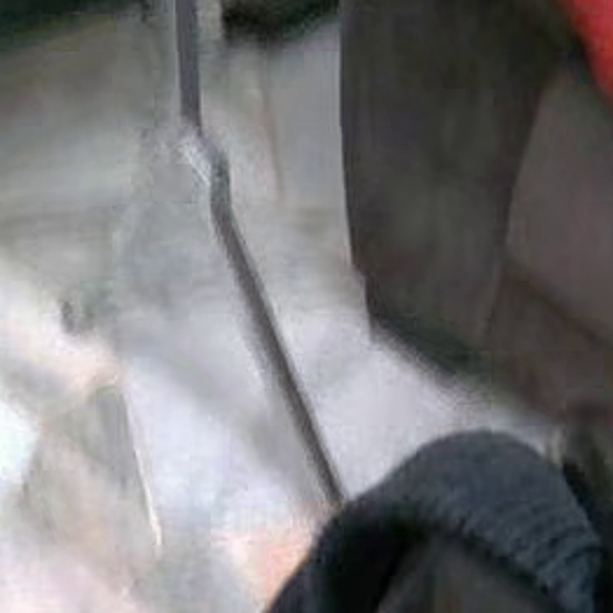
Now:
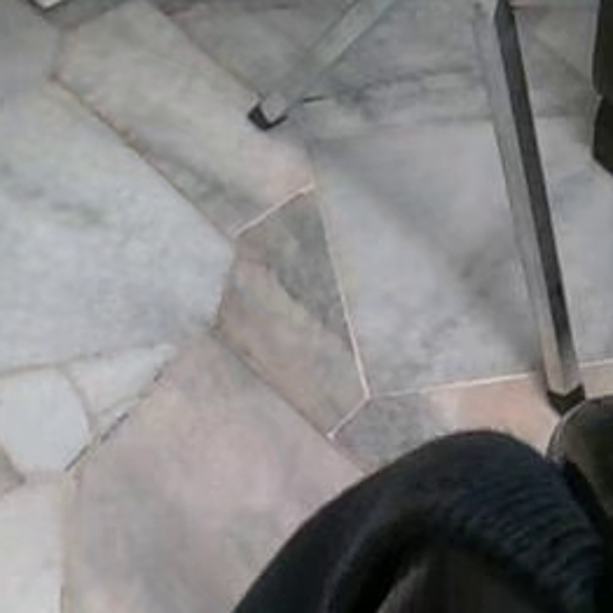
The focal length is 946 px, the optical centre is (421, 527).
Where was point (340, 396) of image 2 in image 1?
[136, 553]
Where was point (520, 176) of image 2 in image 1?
[260, 344]
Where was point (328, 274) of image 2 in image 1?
[128, 448]
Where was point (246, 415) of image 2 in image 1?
[45, 574]
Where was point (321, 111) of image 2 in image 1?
[127, 314]
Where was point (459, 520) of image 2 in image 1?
on the gripper
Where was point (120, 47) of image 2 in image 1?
out of view
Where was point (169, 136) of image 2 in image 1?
out of view
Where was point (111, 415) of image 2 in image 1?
out of view
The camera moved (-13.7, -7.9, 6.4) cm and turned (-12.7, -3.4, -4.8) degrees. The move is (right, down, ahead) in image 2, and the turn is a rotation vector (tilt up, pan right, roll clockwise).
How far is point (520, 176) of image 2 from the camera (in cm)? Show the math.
Match in image 1: (260, 344)
Lens distortion: small
With the camera's turn undone = (260, 344) rotated by (12.7, 3.4, 4.8) degrees = (334, 104)
Disparity in x = 334 - 520 = -186 px
Pixels from centre = 334 - 421 = -87 px
Depth = (focal length · move right - pixels from centre · move ahead) / disparity = (946 · (-13.7) - (-87) · 6.4) / (-186) = (-12960.2 - (-556.8)) / (-186) = -12403.4 / (-186) = 66.7 cm
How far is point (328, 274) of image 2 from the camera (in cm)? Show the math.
Match in image 1: (128, 448)
Lens distortion: small
With the camera's turn undone = (128, 448) rotated by (12.7, 3.4, 4.8) degrees = (193, 209)
Disparity in x = 193 - 328 = -135 px
Pixels from centre = 193 - 421 = -228 px
Depth = (focal length · move right - pixels from centre · move ahead) / disparity = (946 · (-13.7) - (-228) · 6.4) / (-135) = (-12960.2 - (-1459.2)) / (-135) = -11501 / (-135) = 85.2 cm
